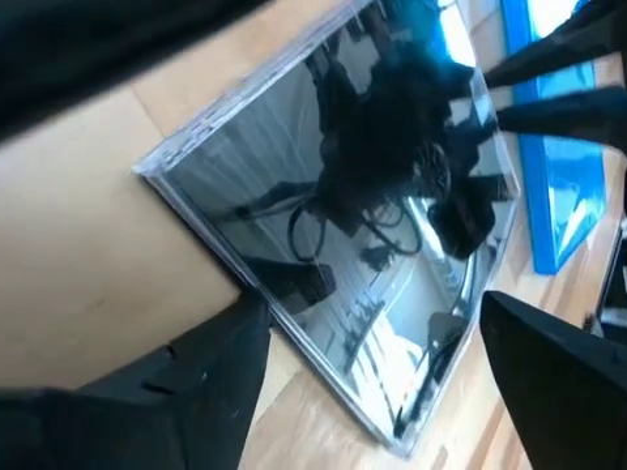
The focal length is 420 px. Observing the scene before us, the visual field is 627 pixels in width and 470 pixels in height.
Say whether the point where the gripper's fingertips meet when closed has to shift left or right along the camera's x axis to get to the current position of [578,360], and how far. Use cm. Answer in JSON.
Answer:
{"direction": "right", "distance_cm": 2.5}

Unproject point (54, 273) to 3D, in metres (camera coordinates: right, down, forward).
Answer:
(-0.052, 0.008, 0.088)

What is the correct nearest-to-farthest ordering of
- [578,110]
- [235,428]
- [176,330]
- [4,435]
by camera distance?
[4,435], [235,428], [176,330], [578,110]

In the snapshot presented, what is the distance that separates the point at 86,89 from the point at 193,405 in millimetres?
69

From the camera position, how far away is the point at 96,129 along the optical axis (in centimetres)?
9.3

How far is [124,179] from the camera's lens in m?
0.097

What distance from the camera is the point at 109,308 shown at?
0.312 feet

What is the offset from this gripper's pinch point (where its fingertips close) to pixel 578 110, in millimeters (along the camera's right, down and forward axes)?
(93, -73, 61)

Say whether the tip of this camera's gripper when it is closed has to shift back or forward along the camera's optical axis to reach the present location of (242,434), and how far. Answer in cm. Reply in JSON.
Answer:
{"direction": "back", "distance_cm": 2.3}

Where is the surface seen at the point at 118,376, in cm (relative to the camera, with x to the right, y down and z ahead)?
(-2.9, 2.1, 6.5)

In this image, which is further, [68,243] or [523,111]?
[523,111]

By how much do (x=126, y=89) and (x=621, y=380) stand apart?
0.109 m

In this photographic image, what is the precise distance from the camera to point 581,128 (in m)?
0.169

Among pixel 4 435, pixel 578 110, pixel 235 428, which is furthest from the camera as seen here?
pixel 578 110

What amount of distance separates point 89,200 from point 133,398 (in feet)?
0.165

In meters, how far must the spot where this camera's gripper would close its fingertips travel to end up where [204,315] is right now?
0.046

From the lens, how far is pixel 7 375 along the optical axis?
82 millimetres

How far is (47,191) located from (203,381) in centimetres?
5.1

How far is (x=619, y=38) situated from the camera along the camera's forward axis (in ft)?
0.497

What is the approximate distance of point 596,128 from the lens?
166 millimetres

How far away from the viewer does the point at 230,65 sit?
0.116 m

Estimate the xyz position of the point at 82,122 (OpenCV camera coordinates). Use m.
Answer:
(-0.048, -0.024, 0.091)

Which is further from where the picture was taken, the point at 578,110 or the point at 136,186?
the point at 578,110

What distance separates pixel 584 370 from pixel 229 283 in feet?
0.275

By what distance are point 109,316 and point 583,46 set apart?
0.620ft

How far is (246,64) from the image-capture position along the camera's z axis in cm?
11.9

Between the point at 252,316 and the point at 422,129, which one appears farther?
the point at 422,129
